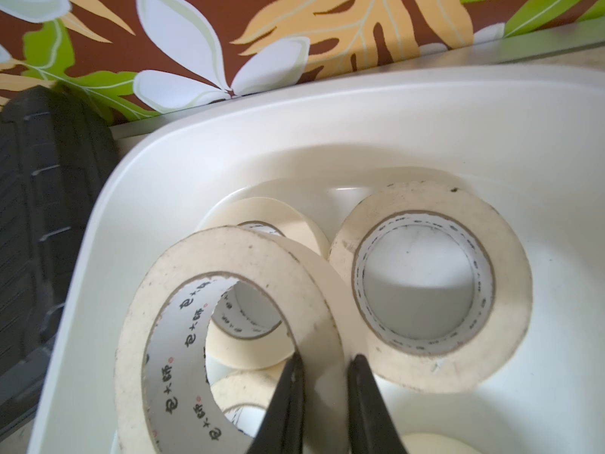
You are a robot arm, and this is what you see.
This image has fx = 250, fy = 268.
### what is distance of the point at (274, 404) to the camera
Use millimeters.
Approximately 72 mm

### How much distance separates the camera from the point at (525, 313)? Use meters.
Approximately 0.125 m

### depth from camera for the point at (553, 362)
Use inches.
Approximately 5.6 in

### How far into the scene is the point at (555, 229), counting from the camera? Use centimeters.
Approximately 14.4 cm

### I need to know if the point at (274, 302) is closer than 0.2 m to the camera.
Yes

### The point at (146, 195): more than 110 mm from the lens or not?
Yes

